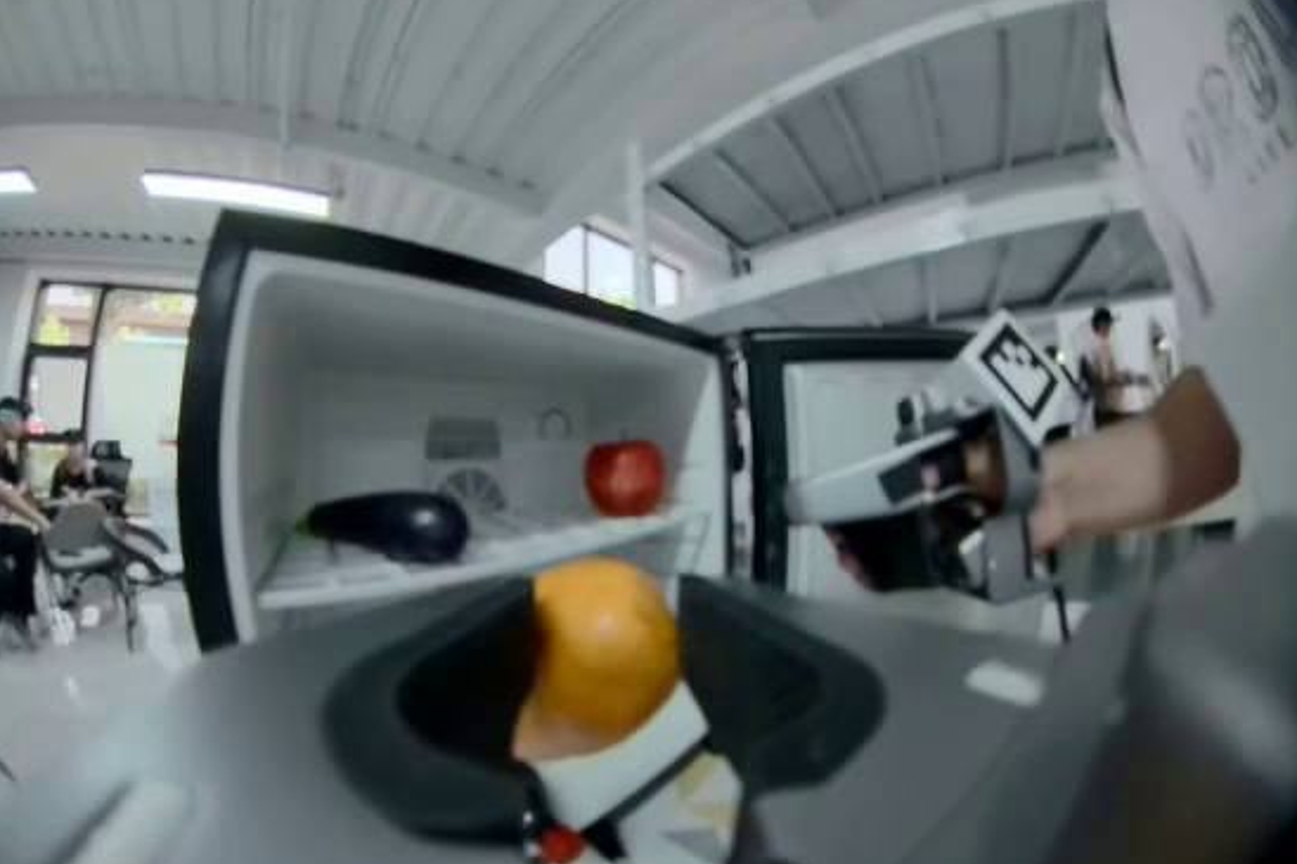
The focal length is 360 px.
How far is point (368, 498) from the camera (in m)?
0.195
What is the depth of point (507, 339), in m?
0.257
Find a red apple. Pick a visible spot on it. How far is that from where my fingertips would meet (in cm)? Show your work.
Where the fingertips would meet: pixel (626, 566), depth ≈ 11.0 cm
Red apple: pixel (628, 472), depth ≈ 30.1 cm
Forward = object depth - fingertip depth = 30.1 - 11.0 = 19.1 cm
Right of the fingertips ≈ 1.5 cm
Down from the fingertips ≈ 0.7 cm
Straight-line distance = √(forward² + right² + down²) = √(19.1² + 1.5² + 0.7²) = 19.2 cm
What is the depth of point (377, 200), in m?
2.145
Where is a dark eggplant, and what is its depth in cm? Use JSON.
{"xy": [413, 526], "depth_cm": 17.4}
